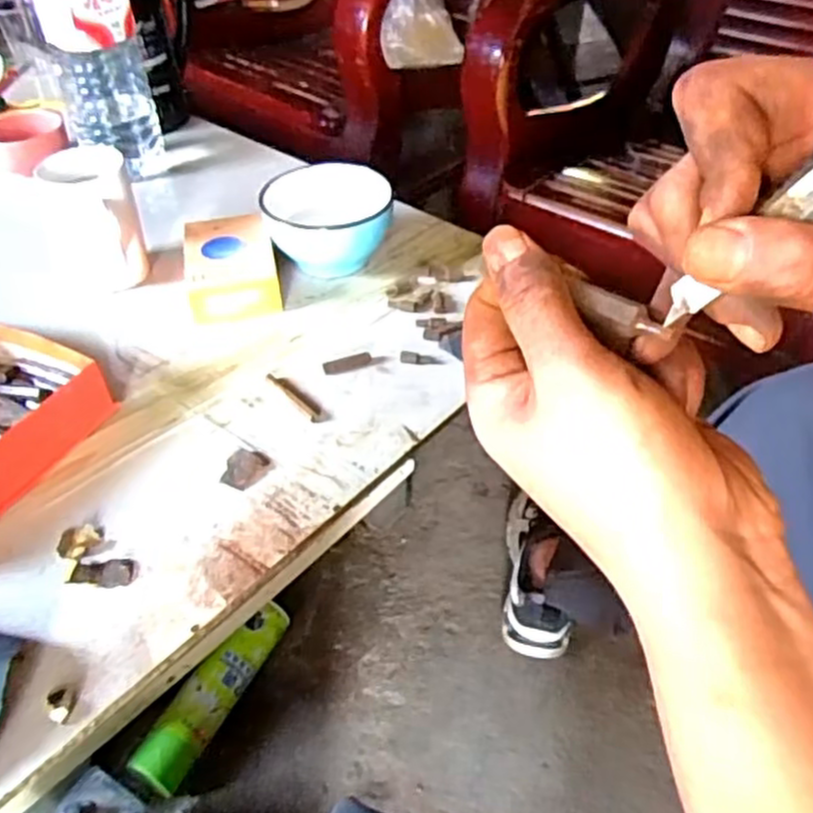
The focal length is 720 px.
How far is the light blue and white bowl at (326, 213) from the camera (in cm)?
77.3
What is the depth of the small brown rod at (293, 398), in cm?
63.8
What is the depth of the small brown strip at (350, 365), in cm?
66.5
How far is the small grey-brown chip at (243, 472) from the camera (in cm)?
57.9
